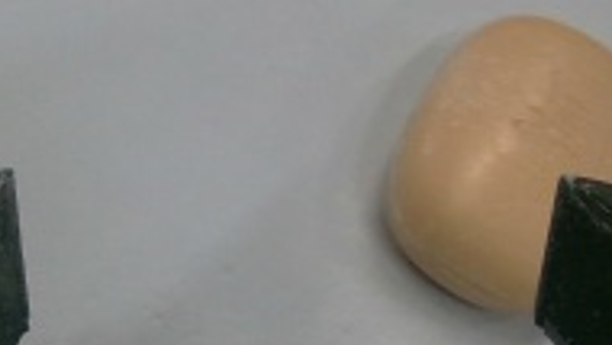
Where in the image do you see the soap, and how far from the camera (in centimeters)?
(516, 149), 16.9 centimeters

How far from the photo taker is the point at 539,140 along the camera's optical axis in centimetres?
17.3

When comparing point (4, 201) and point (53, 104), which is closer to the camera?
point (4, 201)

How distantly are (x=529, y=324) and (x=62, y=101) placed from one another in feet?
0.414

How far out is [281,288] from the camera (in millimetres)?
158

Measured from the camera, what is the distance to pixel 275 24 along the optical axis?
0.673ft

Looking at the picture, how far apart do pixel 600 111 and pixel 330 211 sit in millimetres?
73

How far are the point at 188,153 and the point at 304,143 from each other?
3.1cm

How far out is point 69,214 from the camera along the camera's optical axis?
153 millimetres

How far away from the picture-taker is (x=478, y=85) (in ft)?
0.592

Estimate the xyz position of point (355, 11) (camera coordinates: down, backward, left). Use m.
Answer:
(-0.048, -0.218, -0.014)

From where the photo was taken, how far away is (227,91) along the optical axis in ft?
0.610

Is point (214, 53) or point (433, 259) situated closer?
point (433, 259)

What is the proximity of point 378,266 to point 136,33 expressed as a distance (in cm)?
8.9

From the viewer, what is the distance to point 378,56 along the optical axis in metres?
0.209

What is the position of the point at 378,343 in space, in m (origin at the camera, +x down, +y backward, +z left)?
(0.039, -0.157, -0.016)

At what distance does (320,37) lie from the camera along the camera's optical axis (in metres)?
0.207
